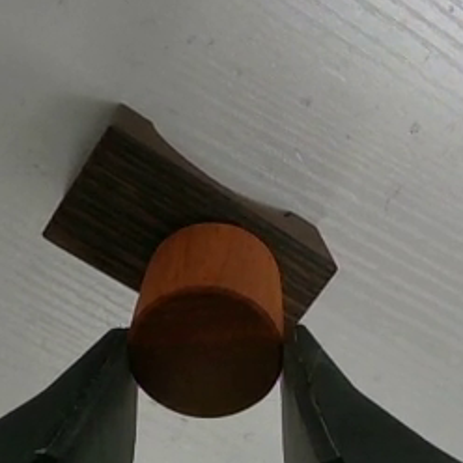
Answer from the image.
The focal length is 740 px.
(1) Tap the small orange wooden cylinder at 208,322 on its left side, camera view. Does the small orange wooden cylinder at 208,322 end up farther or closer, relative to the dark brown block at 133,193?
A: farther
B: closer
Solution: A: farther
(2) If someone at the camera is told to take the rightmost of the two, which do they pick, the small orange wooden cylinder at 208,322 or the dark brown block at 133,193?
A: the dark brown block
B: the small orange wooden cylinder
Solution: B: the small orange wooden cylinder
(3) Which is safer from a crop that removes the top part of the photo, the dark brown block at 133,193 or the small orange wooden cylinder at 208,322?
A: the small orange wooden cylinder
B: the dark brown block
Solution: A: the small orange wooden cylinder
